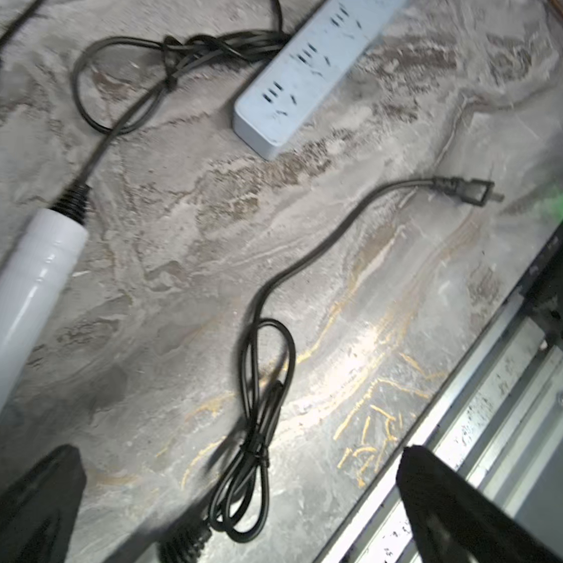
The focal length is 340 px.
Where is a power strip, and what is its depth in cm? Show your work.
Location: (290, 88)
Edge pixels: (293, 36), (342, 77)
Size in the image = sqrt((342 - 293)**2 + (77 - 36)**2) = 64 px
Physical size ~ 4.7 cm
Depth = focal length * physical size / size in the image = 340 * 4.7 / 64 = 25.0 cm
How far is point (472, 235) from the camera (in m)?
0.275
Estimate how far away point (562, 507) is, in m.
0.245
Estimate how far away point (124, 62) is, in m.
0.264
